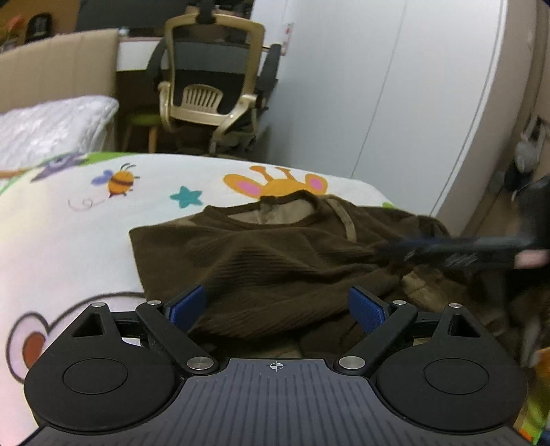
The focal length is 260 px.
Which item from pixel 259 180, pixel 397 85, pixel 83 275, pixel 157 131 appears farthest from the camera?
pixel 157 131

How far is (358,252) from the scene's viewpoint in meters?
0.246

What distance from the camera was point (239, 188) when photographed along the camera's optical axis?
371 millimetres

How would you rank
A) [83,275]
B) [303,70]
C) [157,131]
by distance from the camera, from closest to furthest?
[83,275] < [303,70] < [157,131]

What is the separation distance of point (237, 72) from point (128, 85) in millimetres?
615

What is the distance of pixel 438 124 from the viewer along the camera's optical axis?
63.0 centimetres

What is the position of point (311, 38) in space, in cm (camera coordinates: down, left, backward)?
(-95.4, -17.9, -103.4)

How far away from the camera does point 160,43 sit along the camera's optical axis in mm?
878

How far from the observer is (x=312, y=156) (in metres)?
1.203

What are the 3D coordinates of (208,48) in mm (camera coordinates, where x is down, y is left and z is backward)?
(-881, 334, -1013)

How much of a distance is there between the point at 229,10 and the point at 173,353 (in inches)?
78.84

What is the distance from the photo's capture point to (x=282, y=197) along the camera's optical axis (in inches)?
13.89

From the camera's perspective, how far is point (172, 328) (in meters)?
0.077

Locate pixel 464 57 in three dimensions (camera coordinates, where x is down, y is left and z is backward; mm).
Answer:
(-501, -556, -473)

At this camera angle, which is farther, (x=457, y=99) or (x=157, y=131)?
(x=157, y=131)

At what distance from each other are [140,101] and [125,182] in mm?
1275

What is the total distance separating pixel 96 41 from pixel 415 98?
1.317m

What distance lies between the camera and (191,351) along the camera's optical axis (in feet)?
0.217

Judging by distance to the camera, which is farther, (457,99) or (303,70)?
(303,70)

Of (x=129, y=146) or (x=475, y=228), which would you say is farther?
(x=129, y=146)

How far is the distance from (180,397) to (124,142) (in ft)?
5.550

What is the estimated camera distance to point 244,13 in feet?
3.946

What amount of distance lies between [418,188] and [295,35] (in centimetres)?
108.0
